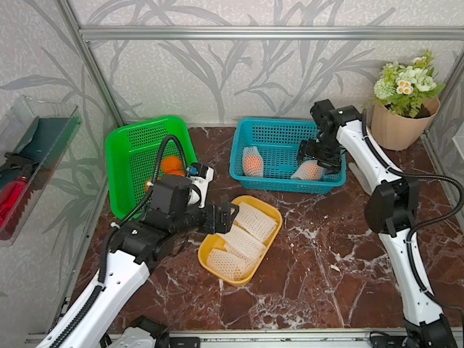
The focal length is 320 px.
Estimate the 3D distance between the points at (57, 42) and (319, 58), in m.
0.776
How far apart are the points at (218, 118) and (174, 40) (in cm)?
33.9
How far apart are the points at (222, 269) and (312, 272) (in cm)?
24.6
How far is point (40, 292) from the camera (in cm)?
83.1
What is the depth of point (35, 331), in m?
0.802
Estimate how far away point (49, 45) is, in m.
0.864
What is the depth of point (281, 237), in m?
0.940
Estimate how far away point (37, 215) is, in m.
0.823
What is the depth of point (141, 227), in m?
0.542
